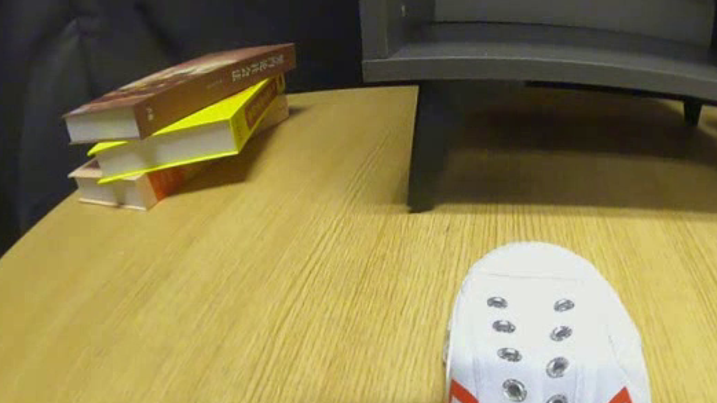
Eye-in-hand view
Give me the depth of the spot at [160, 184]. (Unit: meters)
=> I'd estimate 0.424 m.
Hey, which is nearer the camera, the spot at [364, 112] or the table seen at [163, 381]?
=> It looks like the table seen at [163, 381] is nearer.
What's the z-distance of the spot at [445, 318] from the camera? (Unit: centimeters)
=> Roughly 22.9 cm.
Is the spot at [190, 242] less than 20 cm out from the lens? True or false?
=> false
